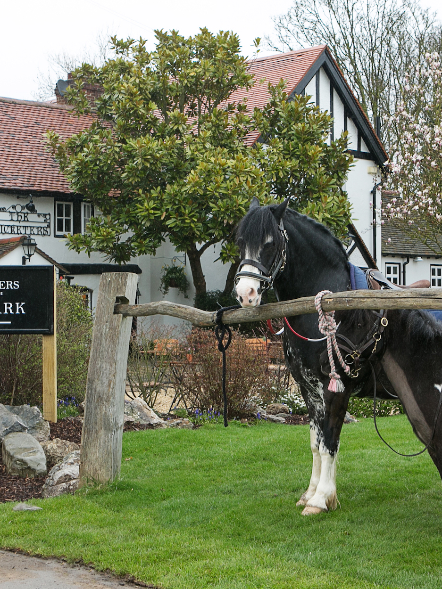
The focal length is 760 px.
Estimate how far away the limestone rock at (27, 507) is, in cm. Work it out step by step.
Endpoints: (12, 508), (41, 508)
Actual size ≈ 24.2 cm
Size in pixels = 41 - 12 = 29 px
Depth = focal length · actual size / size in pixels = 760 · 24.2 / 29 = 634.2 cm
